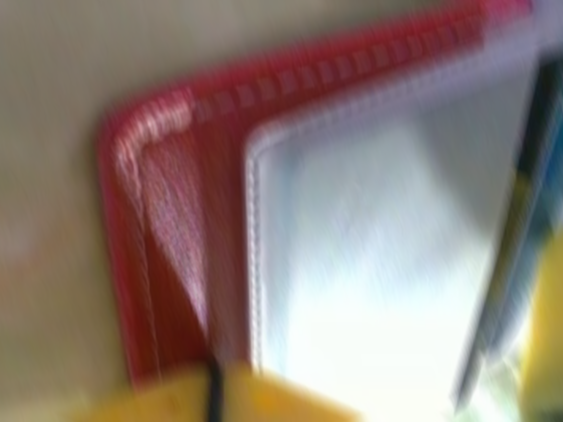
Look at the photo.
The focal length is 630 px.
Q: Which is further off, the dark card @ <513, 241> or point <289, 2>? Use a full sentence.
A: Of the dark card @ <513, 241> and point <289, 2>, the one with the larger depth is the dark card @ <513, 241>.
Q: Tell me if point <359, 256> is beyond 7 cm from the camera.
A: Yes
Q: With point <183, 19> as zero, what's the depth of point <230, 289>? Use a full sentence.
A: The depth of point <230, 289> minus the depth of point <183, 19> comes out to 2.0 cm.
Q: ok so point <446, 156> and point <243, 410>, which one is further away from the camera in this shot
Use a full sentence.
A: Depth comparison of point <446, 156> and point <243, 410>: the farther is point <446, 156>.
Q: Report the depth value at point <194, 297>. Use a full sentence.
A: In this image, the depth of point <194, 297> is roughly 8.1 cm.
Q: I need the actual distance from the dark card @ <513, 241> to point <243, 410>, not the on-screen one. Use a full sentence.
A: The dark card @ <513, 241> and point <243, 410> sit about 7.4 cm from each other.
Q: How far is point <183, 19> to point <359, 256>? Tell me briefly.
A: Straight-line distance, point <183, 19> to point <359, 256>: 4.9 cm.
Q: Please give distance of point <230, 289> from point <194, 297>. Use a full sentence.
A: The direct distance between point <230, 289> and point <194, 297> works out to 0.5 cm.
